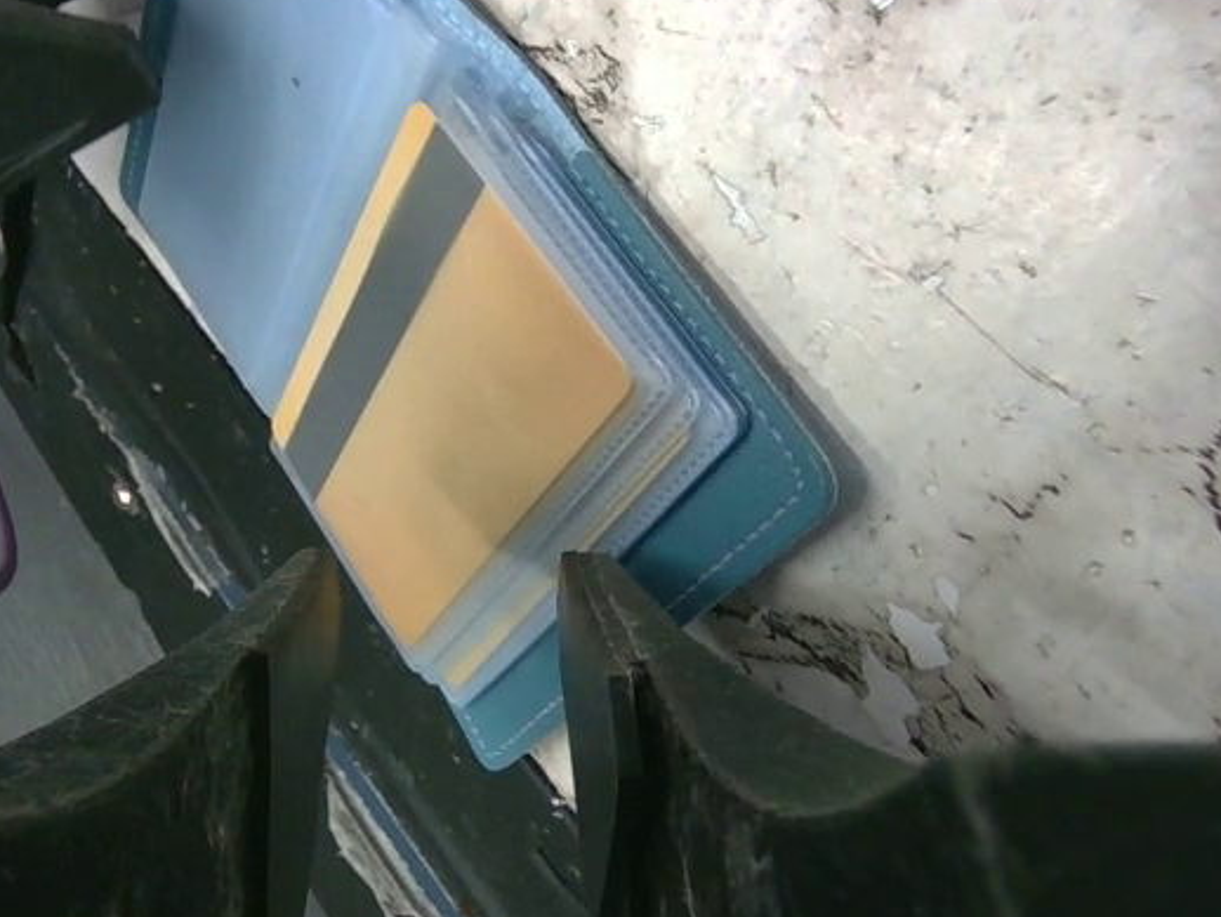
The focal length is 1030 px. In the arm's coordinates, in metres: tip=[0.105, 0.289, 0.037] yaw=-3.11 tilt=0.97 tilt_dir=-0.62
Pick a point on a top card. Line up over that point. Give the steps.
Top card: pixel (470, 425)
Going straight down, the gripper lands at: (533, 536)
Error right in the picture ≈ -0.014 m
Error up in the picture ≈ 0.015 m
Picture right, in the arm's axes = (cos(yaw), sin(yaw)) = (cos(-3.11), sin(-3.11)) = (-1.000, -0.032)
Picture up, in the arm's axes = (-sin(yaw), cos(yaw)) = (0.032, -1.000)
Move = error right × picture right + error up × picture up = -0.014 × (-1.000, -0.032) + 0.015 × (0.032, -1.000) = (0.014, -0.015) m
Target = tip + move = (0.105, 0.289) + (0.014, -0.015) = (0.119, 0.274) m
Length of the move = √(0.014² + (-0.015)²) = 0.021 m
Lined up before the move (within 0.02 m)? 0.021 ≥ 0.02, so no
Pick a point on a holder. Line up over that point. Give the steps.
Holder: pixel (741, 496)
Going straight down, the gripper lands at: (533, 536)
Error right in the picture ≈ 0.035 m
Error up in the picture ≈ 0.017 m
Picture right, in the arm's axes = (cos(yaw), sin(yaw)) = (cos(-3.11), sin(-3.11)) = (-1.000, -0.032)
Picture up, in the arm's axes = (-sin(yaw), cos(yaw)) = (0.032, -1.000)
Move = error right × picture right + error up × picture up = 0.035 × (-1.000, -0.032) + 0.017 × (0.032, -1.000) = (-0.034, -0.018) m
Target = tip + move = (0.105, 0.289) + (-0.034, -0.018) = (0.071, 0.271) m
Length of the move = √((-0.034)² + (-0.018)²) = 0.038 m
Lined up before the move (within 0.02 m)? 0.038 ≥ 0.02, so no
